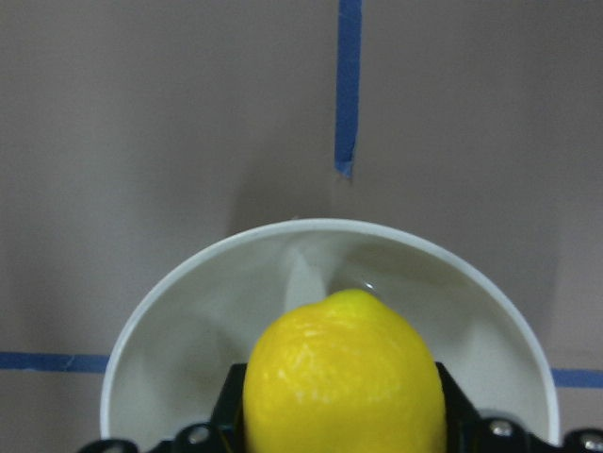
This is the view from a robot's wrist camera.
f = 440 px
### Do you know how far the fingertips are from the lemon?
3.8 cm

